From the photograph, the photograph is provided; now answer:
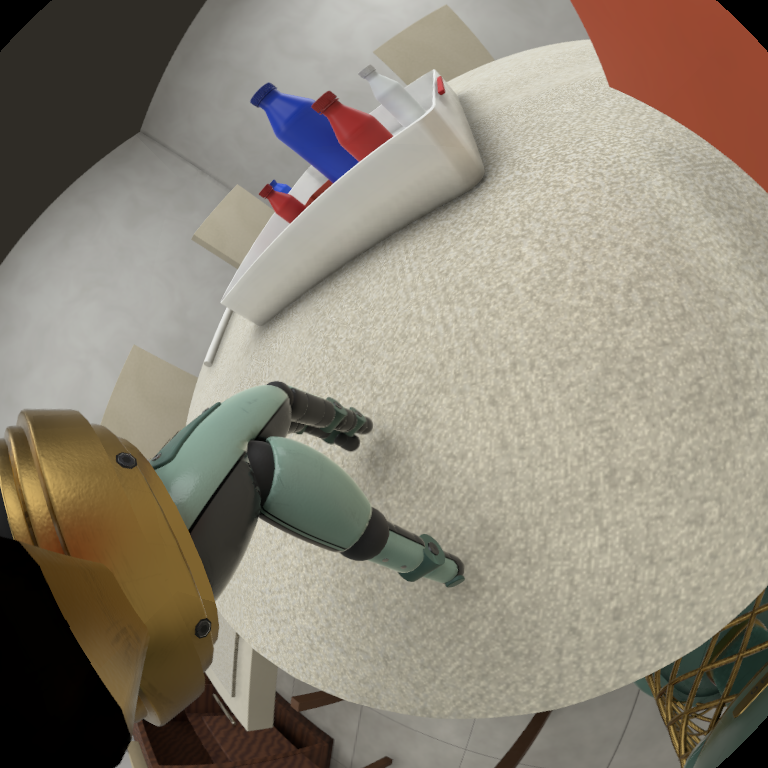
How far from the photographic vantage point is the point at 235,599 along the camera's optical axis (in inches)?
9.27

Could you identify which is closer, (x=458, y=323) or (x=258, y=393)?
(x=258, y=393)

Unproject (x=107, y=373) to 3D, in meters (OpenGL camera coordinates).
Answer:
(-2.037, 0.077, -1.604)

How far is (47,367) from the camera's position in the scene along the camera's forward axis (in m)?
1.214

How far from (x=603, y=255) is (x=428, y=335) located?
128 mm

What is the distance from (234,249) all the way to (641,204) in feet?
5.756

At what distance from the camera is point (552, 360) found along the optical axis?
5.43 inches

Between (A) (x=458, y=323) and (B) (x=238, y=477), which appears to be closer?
(B) (x=238, y=477)

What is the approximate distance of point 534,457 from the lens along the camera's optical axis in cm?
12.5

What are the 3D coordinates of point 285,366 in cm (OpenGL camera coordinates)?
(-12.0, 2.1, -35.9)

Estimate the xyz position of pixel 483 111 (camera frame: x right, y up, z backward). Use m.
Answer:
(0.161, 0.442, -0.338)

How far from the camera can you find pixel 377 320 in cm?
26.1

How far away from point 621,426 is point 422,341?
0.459 ft

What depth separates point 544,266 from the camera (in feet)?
0.532

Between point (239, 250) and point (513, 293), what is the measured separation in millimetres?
1701

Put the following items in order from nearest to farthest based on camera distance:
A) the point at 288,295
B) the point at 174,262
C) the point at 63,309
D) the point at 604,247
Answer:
1. the point at 604,247
2. the point at 288,295
3. the point at 63,309
4. the point at 174,262

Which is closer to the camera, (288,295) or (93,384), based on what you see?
(288,295)

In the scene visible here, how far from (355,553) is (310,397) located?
0.233 feet

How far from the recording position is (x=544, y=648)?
79 mm

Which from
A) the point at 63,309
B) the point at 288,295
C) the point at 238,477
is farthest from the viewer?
the point at 63,309

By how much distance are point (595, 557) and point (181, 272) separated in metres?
3.004

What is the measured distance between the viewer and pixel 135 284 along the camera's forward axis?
1.839 metres

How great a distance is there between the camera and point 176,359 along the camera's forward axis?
206.7 cm
